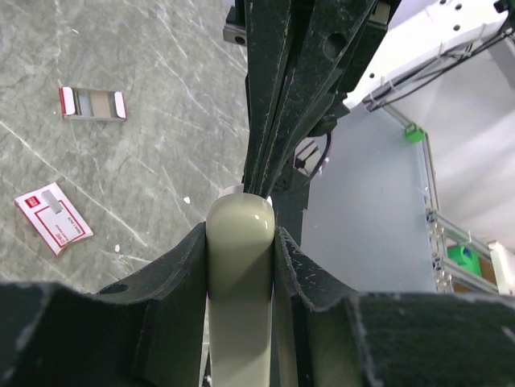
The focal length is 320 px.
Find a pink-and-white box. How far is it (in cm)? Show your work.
Position in the image: (45, 205)
Endpoints: (34, 191), (72, 242)
Span in the image = √((72 - 34)² + (242 - 191)²) = 64 px
True span ≈ 6.3 cm
Distance from the camera = focal length · true span / span in the image = 320 · 6.3 / 64 = 31.5 cm
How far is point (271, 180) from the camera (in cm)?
14.4
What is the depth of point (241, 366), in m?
0.144
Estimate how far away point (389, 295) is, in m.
0.034
